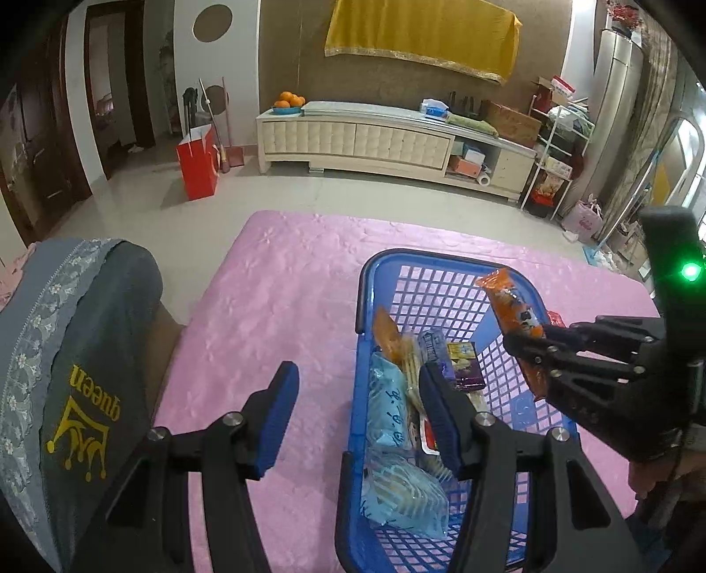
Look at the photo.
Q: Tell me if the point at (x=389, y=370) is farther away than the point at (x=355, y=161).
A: No.
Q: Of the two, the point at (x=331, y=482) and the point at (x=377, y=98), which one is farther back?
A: point at (x=377, y=98)
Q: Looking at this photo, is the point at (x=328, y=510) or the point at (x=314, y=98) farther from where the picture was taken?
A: point at (x=314, y=98)
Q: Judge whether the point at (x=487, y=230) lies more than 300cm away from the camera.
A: No.
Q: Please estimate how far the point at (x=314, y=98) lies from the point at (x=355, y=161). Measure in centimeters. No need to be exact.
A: 59
